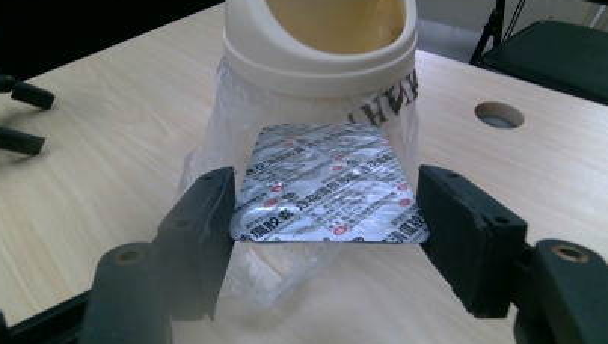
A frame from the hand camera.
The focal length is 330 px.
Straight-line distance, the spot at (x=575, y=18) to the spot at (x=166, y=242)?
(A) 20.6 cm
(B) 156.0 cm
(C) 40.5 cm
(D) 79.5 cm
(B)

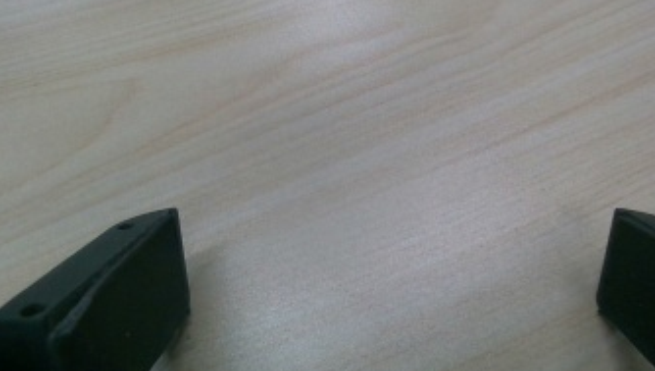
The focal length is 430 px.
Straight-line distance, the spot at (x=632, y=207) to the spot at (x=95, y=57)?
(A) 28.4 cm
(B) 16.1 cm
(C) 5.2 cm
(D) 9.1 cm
(B)

